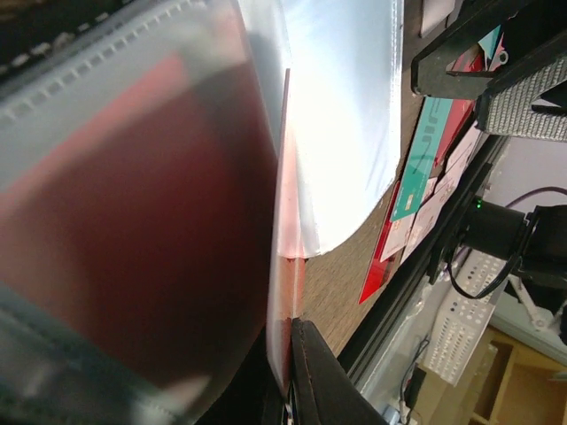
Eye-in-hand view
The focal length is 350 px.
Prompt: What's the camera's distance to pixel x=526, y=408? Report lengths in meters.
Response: 3.008 m

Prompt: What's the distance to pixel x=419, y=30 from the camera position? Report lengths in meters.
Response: 0.152 m

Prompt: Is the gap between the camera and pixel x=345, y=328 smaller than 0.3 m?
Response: yes

